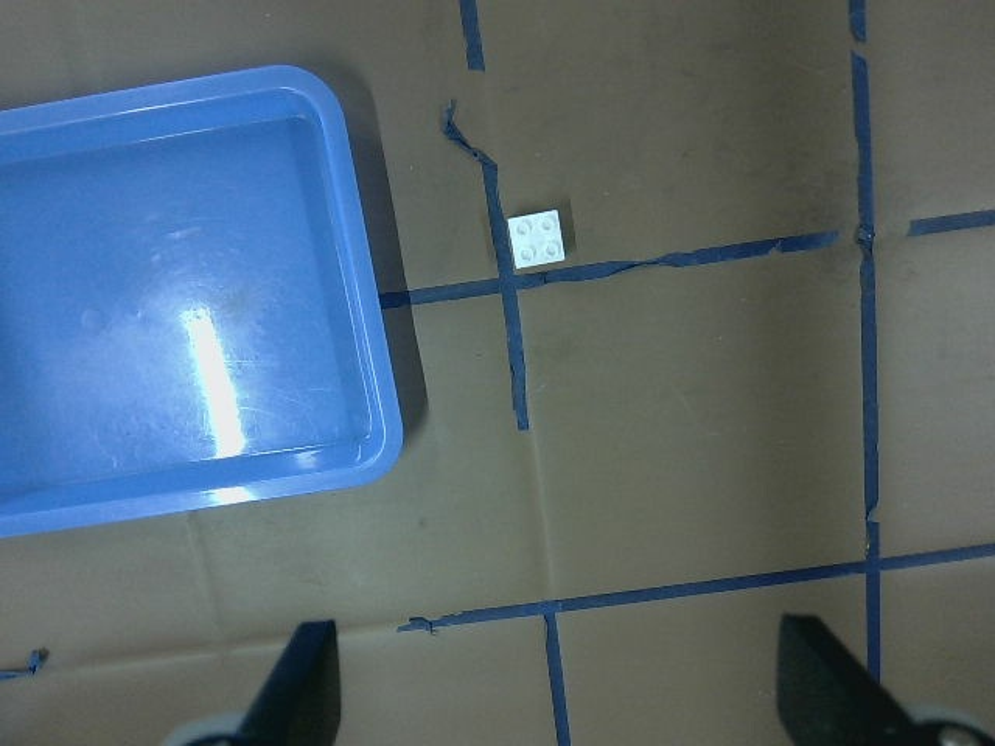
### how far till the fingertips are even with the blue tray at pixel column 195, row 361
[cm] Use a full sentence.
Only counting the approach direction, the blue tray at pixel column 195, row 361 is forward of the fingertip plane by 33.4cm.

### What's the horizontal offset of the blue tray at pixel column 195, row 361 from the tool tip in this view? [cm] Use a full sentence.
Measured left/right from the fingertips, the blue tray at pixel column 195, row 361 sits 22.0cm to the left.

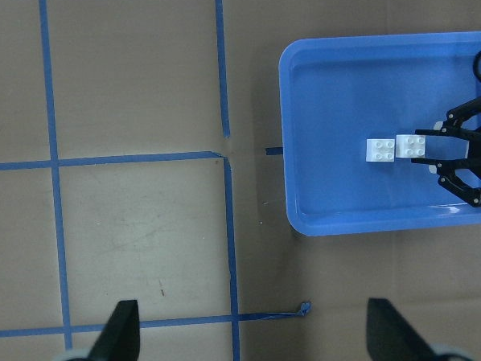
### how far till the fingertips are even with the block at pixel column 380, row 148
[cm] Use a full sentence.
Only counting the approach direction, the block at pixel column 380, row 148 is forward of the fingertip plane by 36.7cm.

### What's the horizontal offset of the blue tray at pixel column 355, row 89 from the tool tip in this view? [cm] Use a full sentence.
Measured left/right from the fingertips, the blue tray at pixel column 355, row 89 sits 16.9cm to the right.

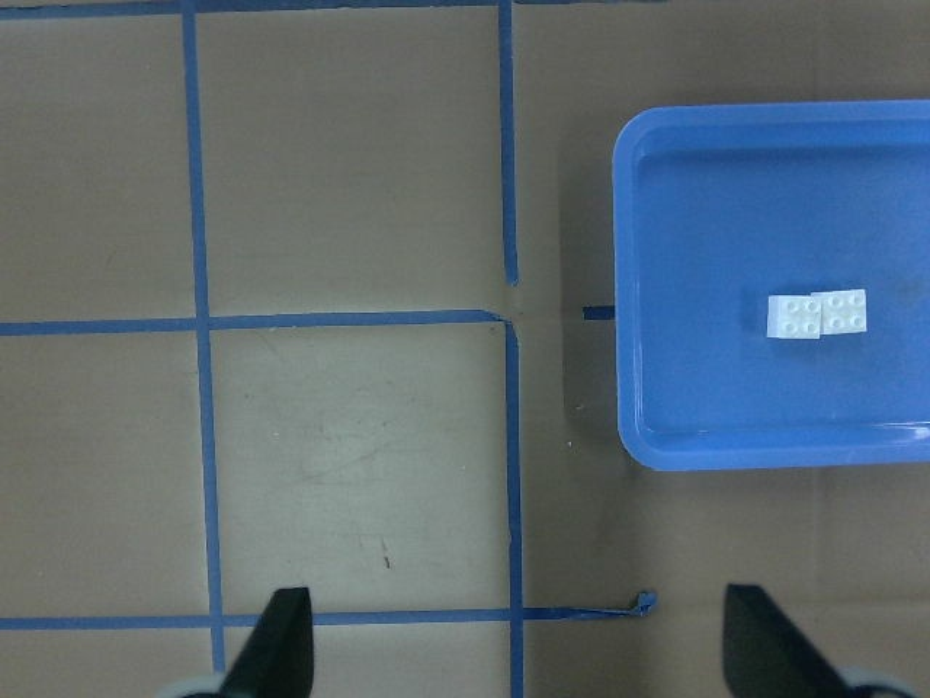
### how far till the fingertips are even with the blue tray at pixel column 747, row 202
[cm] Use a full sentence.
Only counting the approach direction, the blue tray at pixel column 747, row 202 is forward of the fingertip plane by 37.8cm.

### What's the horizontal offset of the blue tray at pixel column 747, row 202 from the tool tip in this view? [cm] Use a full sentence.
Measured left/right from the fingertips, the blue tray at pixel column 747, row 202 sits 19.9cm to the right.

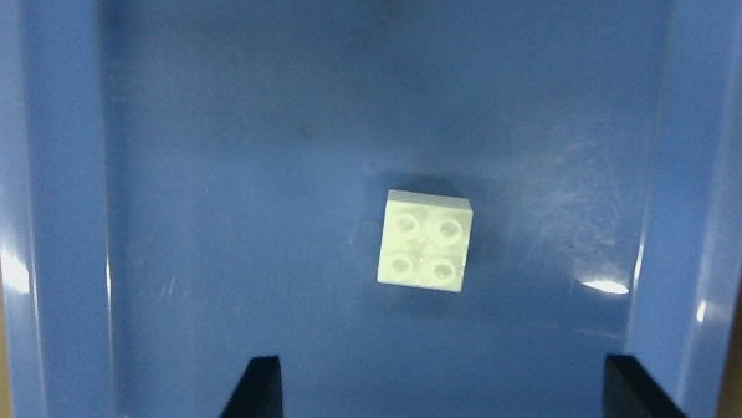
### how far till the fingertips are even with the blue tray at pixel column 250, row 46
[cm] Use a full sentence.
Only counting the approach direction, the blue tray at pixel column 250, row 46 is forward of the fingertip plane by 7.3cm.

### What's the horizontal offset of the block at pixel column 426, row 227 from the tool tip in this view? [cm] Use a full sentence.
Measured left/right from the fingertips, the block at pixel column 426, row 227 sits 0.3cm to the left.

